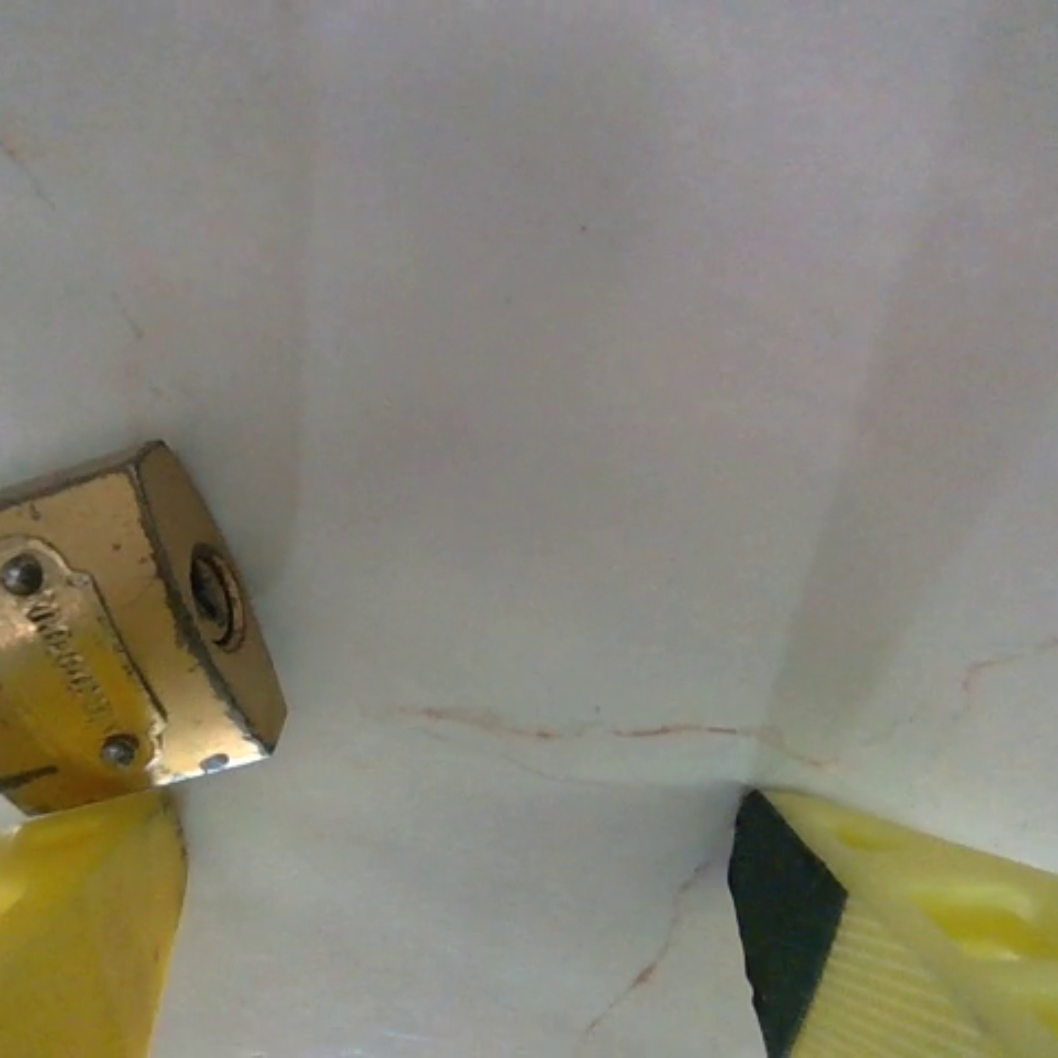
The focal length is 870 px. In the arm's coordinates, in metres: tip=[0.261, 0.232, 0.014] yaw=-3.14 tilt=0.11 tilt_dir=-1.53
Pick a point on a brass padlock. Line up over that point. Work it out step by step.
Brass padlock: at (80, 640)
Going straight down, the gripper lands at: (462, 838)
Offset right in the image ≈ -0.032 m
Offset up in the image ≈ 0.030 m
Image right, in the arm's axes = (cos(yaw), sin(yaw)) = (cos(-3.14), sin(-3.14)) = (-1.000, -0.002)
Image up, in the arm's axes = (-sin(yaw), cos(yaw)) = (0.002, -1.000)
Move = offset right × image right + offset up × image up = -0.032 × (-1.000, -0.002) + 0.030 × (0.002, -1.000) = (0.032, -0.030) m
New position = tip + move = (0.261, 0.232) + (0.032, -0.030) = (0.293, 0.202) m
Distance to move = √(0.032² + (-0.030)²) = 0.044 m
Lined up before the move (within 0.02 m)? 0.044 ≥ 0.02, so no
